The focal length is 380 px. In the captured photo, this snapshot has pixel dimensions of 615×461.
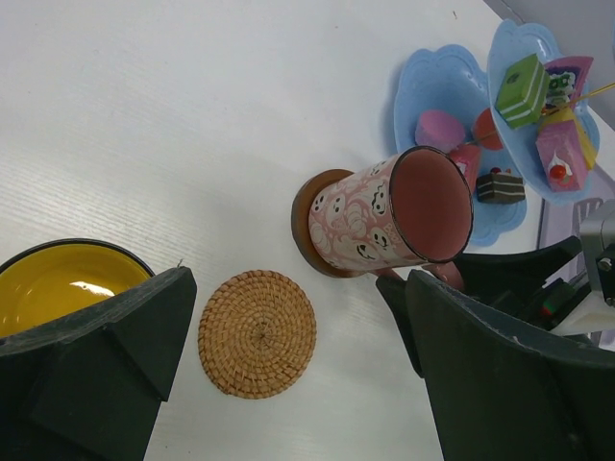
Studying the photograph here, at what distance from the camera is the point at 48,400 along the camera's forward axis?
0.067 meters

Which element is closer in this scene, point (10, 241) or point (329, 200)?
point (10, 241)

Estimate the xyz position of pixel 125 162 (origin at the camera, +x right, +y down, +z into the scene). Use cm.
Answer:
(-14.4, -5.5, 28.9)

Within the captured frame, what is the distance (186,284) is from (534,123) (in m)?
0.395

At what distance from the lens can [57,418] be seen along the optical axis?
2.75 inches

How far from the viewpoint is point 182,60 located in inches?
12.69

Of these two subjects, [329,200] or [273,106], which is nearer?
[329,200]

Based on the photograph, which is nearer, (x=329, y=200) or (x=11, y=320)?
(x=11, y=320)

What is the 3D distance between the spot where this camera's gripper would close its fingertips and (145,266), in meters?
0.105

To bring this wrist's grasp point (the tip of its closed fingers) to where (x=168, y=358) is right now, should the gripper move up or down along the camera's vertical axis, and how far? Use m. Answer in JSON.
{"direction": "down", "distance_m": 0.025}

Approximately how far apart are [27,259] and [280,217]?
7.94 inches

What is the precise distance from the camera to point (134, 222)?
0.286 m

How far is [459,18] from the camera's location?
1.760ft

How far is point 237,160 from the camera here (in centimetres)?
33.6

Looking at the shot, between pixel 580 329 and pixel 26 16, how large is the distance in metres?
0.418

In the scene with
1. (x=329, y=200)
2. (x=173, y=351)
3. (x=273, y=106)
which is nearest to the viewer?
(x=173, y=351)

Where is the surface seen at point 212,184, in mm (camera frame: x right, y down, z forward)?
(-84, -42, 321)

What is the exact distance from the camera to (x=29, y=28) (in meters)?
0.269

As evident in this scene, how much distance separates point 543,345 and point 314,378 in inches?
11.55

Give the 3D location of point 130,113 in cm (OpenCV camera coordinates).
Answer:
(-14.4, -9.5, 29.5)

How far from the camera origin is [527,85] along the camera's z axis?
0.352 m

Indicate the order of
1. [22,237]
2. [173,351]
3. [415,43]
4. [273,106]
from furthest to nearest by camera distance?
[415,43], [273,106], [22,237], [173,351]

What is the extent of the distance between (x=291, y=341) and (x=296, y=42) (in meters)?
0.297

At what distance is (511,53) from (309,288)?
315 mm

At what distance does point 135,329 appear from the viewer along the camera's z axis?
9.9 centimetres

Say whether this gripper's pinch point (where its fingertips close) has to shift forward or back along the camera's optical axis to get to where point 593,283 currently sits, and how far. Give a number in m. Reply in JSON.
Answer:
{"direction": "forward", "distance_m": 0.033}

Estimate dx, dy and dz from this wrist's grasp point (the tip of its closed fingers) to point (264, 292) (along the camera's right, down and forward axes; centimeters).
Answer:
(-3.6, 3.4, 17.7)
